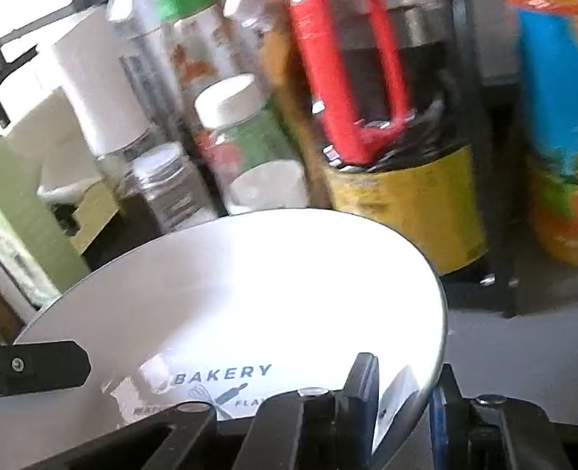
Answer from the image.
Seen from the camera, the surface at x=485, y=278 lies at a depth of 0.300 meters.
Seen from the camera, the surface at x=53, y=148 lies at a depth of 0.504 meters.
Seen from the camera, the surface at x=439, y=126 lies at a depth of 0.267 meters.
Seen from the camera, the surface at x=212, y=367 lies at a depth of 0.194 meters.
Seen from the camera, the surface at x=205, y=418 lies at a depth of 0.087 meters.
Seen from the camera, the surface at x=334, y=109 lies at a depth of 0.269 meters.
